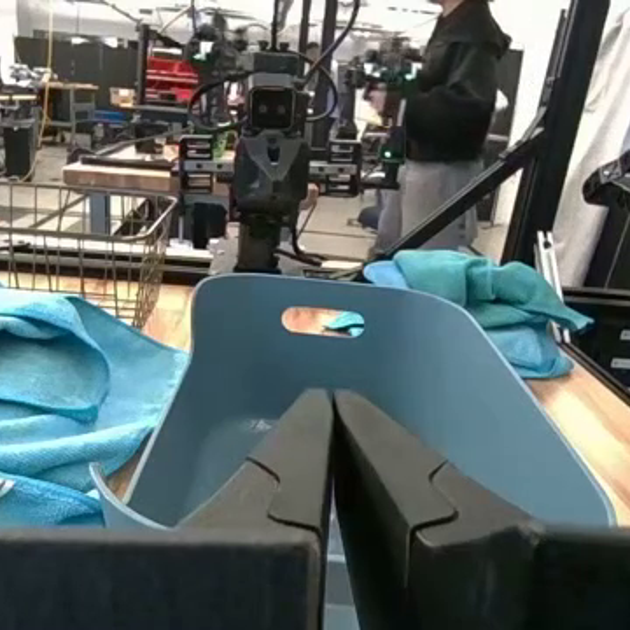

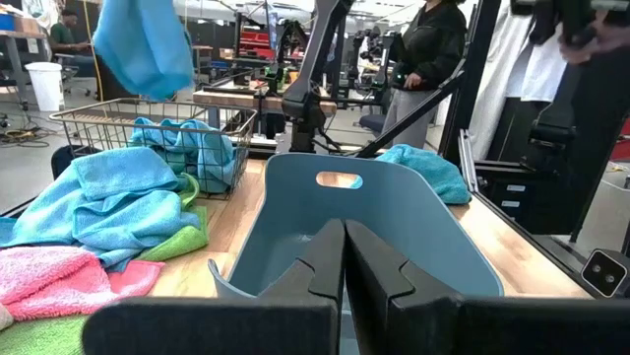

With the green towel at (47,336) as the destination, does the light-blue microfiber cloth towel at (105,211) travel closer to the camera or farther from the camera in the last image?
closer

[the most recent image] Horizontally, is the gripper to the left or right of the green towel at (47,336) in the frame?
right

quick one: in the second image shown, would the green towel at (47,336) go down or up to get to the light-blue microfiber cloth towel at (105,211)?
up

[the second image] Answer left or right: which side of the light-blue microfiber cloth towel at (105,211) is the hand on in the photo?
right

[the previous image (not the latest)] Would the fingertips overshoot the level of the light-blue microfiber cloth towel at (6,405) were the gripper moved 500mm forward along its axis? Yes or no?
yes

